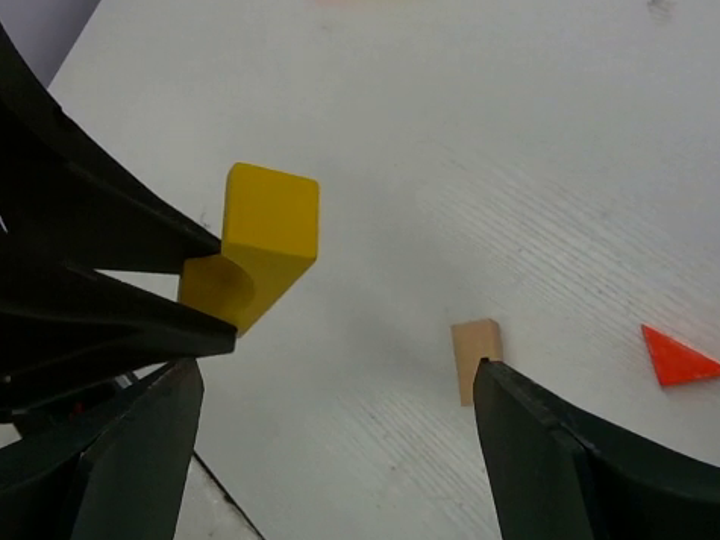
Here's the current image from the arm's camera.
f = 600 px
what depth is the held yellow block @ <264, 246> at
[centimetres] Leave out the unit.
15.2
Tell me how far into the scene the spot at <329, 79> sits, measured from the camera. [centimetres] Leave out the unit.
46.8
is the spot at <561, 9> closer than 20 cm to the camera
No.
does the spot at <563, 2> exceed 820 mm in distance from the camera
No.
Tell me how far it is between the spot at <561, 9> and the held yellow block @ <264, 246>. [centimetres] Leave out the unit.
33.5
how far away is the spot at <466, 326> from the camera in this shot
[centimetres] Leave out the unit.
36.3
